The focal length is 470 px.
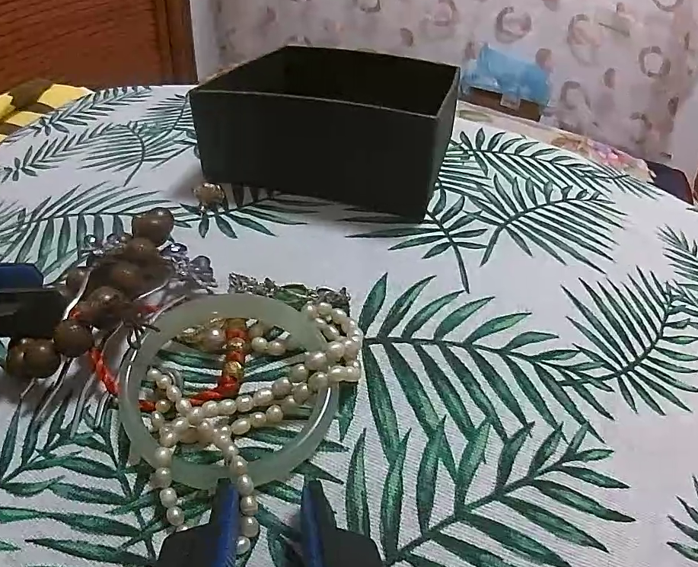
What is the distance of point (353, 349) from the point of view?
6.04 inches

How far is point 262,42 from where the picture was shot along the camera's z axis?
2.09 metres

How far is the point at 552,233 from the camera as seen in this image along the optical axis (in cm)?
24.5

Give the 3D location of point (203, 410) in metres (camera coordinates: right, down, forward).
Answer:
(-0.045, 0.039, 0.138)

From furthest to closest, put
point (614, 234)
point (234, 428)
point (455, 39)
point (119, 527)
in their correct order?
point (455, 39)
point (614, 234)
point (234, 428)
point (119, 527)

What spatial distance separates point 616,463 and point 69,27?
1.25 meters

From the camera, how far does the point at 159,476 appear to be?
0.12 meters

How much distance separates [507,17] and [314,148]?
6.561ft

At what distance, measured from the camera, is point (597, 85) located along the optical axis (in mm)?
1730

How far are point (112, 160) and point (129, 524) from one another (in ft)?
0.86

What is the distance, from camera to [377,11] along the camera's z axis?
1871 millimetres

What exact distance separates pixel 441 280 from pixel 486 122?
1192mm

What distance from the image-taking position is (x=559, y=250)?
0.762 feet

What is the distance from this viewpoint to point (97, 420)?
13.5cm

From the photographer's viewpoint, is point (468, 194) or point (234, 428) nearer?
point (234, 428)

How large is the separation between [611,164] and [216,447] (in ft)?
4.47

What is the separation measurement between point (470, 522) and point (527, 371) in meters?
0.07

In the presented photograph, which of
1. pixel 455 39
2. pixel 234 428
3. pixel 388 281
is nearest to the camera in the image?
pixel 234 428

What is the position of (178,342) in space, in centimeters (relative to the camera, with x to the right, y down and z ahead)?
(-6.2, 2.0, 16.1)

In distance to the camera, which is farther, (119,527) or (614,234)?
(614,234)

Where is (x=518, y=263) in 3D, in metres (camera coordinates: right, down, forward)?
(0.083, -0.012, 0.219)

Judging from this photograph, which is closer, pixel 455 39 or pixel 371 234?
pixel 371 234

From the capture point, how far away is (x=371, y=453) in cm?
13.6
